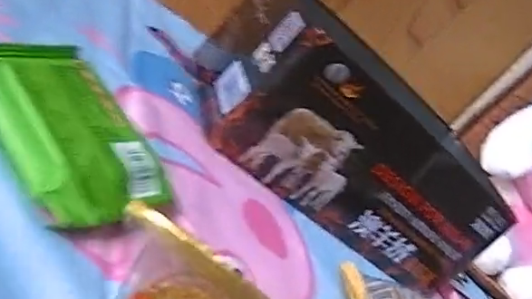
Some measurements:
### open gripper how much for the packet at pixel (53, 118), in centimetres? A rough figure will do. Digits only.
8

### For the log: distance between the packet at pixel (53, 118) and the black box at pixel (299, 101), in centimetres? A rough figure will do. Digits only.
15

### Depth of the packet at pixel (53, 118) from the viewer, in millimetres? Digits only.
226

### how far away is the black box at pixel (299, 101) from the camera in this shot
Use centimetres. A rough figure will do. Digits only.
34

